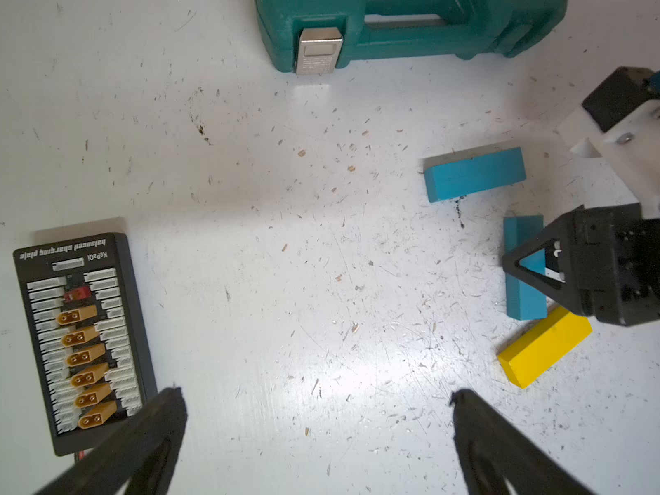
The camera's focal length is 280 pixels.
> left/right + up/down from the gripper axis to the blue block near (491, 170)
The alignment correction needed for the blue block near (491, 170) in gripper coordinates is 6.2 in to the right and 1.2 in up.
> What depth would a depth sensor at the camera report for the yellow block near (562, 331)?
Approximately 10.4 in.
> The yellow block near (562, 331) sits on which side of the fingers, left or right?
My answer: right.
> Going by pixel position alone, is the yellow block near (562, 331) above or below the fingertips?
In the 2D image, the yellow block near (562, 331) is above the fingertips.
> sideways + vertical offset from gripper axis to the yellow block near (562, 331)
It's 9.3 in to the right and 3.9 in down.
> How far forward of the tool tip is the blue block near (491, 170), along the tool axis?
Roughly 7.4 in.
